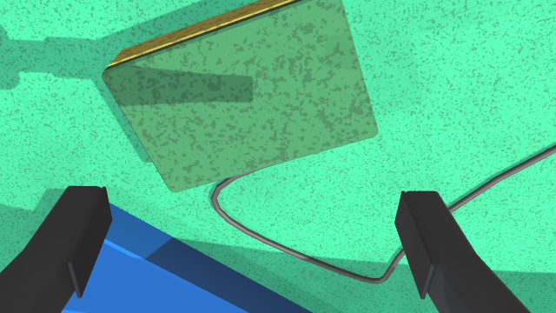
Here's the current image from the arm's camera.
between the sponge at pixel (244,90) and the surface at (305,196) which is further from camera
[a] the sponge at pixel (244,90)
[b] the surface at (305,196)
b
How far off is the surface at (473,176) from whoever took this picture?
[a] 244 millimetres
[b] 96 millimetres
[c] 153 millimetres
a
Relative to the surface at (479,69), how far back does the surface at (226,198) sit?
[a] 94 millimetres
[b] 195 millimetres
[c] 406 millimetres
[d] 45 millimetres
d
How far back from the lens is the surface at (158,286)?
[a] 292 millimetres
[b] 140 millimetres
a
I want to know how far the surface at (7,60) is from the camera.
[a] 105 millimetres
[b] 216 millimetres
b
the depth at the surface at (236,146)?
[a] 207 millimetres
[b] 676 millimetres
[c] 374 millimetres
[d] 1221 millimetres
a
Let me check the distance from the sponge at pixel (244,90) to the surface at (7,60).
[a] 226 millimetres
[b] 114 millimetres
b
